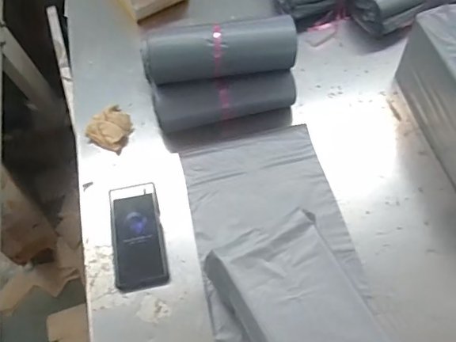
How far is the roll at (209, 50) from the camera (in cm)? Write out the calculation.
Edges: (143, 58), (297, 40)
Real span across the view ~ 25.1 cm
Apparent span = sqrt((297 - 143)**2 + (58 - 40)**2) = 155 px
Focal length ~ 480 px
Distance from the camera = focal length * real span / apparent span = 480 * 25.1 / 155 = 77.7 cm
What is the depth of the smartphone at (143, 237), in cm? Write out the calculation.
Edges: (127, 186), (143, 289)
Real span across the view ~ 15.7 cm
Apparent span = sqrt((143 - 127)**2 + (289 - 186)**2) = 104 px
Distance from the camera = focal length * real span / apparent span = 480 * 15.7 / 104 = 72.5 cm
